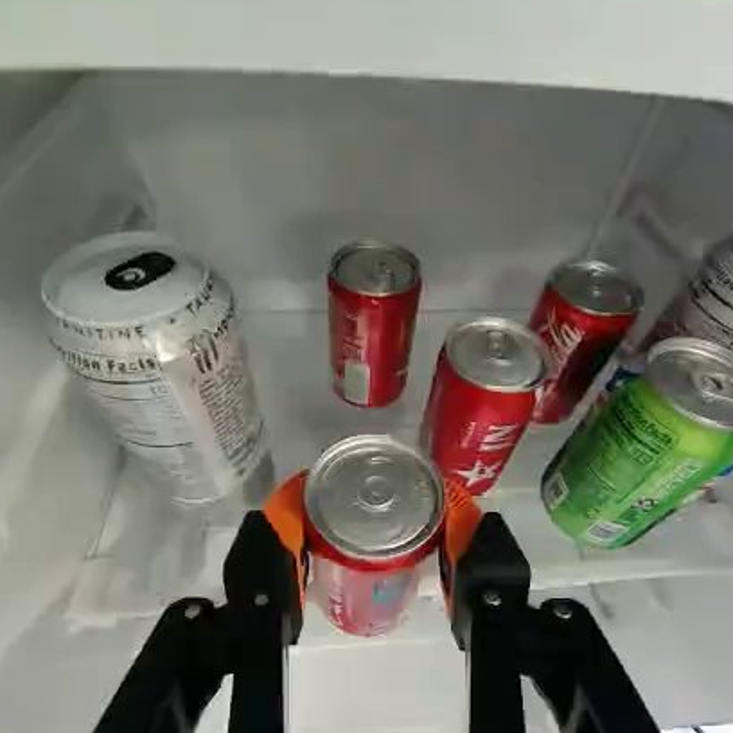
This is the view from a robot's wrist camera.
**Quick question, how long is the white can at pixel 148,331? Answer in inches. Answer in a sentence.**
Physically, the white can at pixel 148,331 is about 4.8 in in length.

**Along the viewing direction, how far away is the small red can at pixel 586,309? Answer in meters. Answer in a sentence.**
The small red can at pixel 586,309 appears at a camera distance of 0.245 m.

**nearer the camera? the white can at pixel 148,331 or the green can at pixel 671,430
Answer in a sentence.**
Looking at the white can at pixel 148,331 and the green can at pixel 671,430, what sits nearer the lens is the white can.

